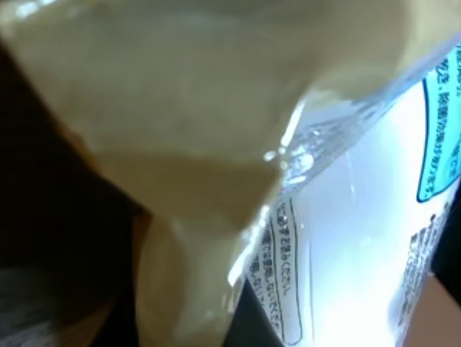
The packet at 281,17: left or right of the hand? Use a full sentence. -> To line up with the packet at 281,17, the gripper must shift right.
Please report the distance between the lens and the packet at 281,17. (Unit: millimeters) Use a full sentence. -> Measured from the camera, the packet at 281,17 is 67 millimeters away.
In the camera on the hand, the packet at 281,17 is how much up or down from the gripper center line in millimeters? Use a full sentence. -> In gripper coordinates, the vertical delta from the gripper's pointing axis to the packet at 281,17 is 54 millimeters up.
